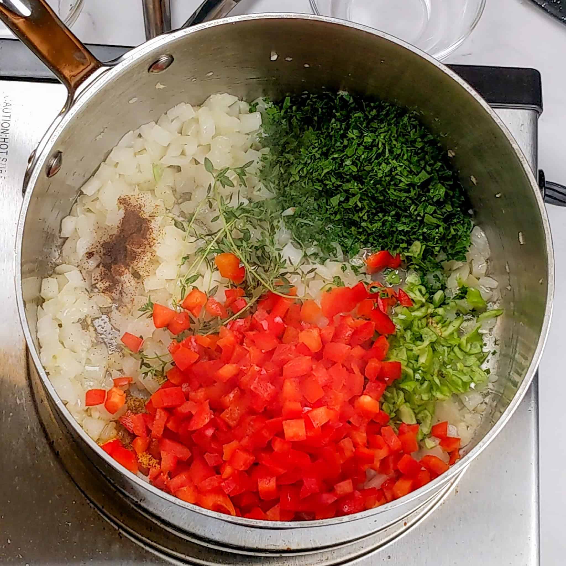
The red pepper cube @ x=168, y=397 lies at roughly 411 millimeters from the camera.
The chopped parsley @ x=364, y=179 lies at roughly 448 millimeters from the camera.
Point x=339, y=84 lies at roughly 453 millimeters from the camera.
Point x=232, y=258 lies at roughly 441 millimeters from the camera.
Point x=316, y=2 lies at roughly 515 millimeters from the camera.
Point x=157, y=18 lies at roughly 457 millimeters from the camera.
